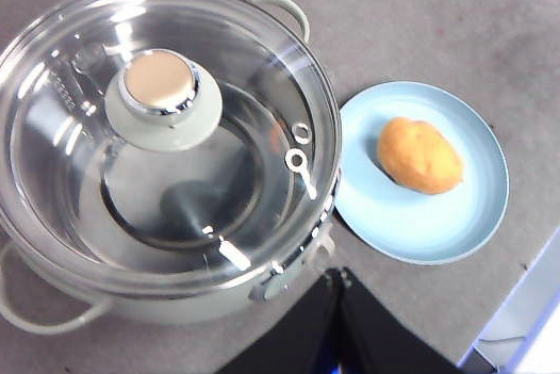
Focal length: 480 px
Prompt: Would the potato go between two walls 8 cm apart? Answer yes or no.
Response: yes

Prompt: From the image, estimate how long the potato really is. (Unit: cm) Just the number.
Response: 9.0

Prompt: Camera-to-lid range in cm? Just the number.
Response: 44.4

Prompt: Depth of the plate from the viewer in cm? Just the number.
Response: 50.4

